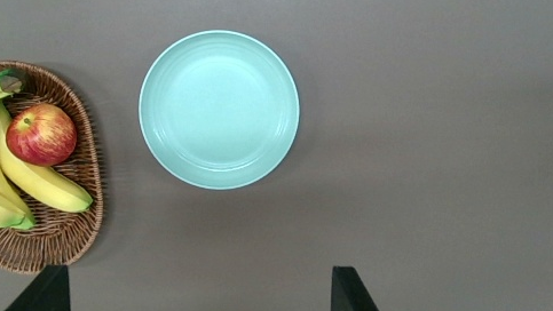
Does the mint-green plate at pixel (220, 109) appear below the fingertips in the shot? No.
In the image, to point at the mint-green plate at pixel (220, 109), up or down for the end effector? Up.
